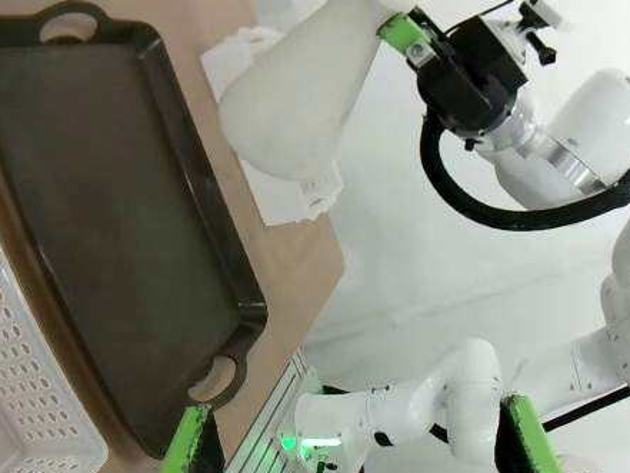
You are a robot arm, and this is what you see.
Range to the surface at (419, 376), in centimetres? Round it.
Around 98 centimetres

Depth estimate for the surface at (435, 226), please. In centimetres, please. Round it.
Around 180 centimetres

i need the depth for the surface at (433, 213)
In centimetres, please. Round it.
Around 178 centimetres

